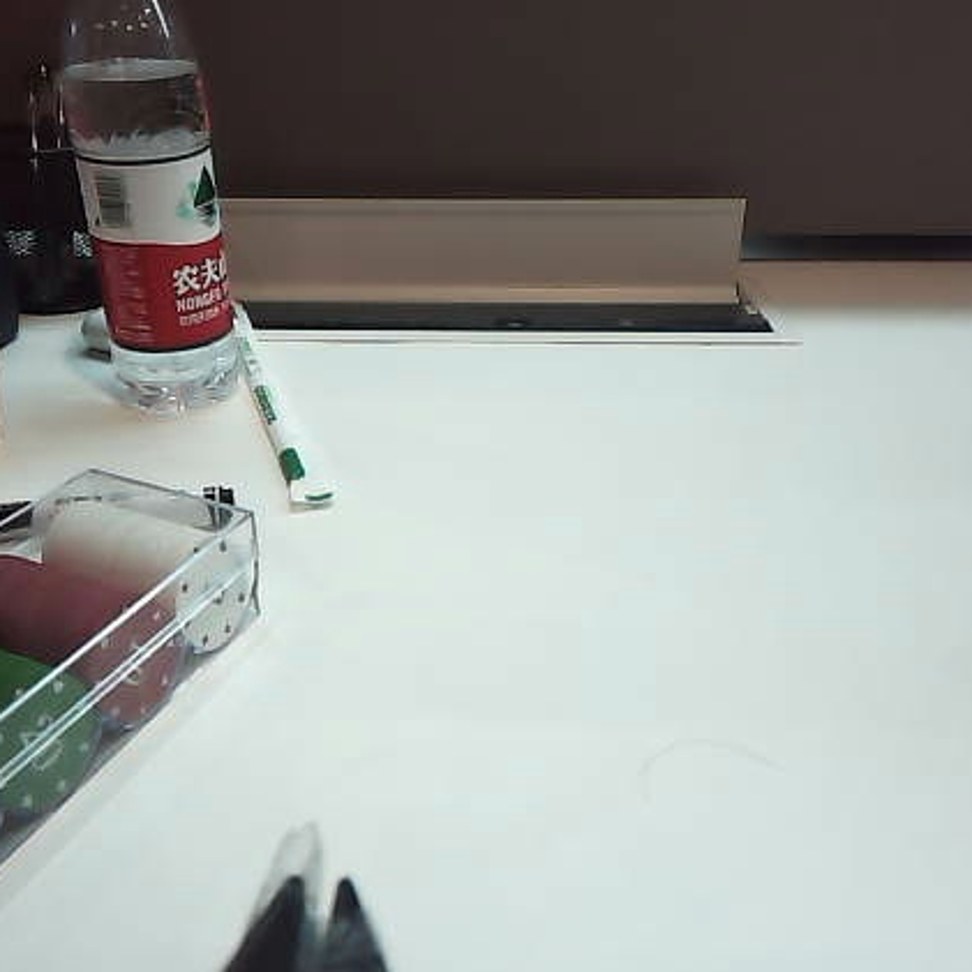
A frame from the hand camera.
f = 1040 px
What distance separates the marker seen at <308, 492> from the camera? Answer in a sentence.
The estimated depth of the marker seen at <308, 492> from the camera is 45.1 cm.
left or right of the jaws: the marker seen at <308, 492>
Answer in a sentence.
The side of the gripper that the marker seen at <308, 492> is on is the left.
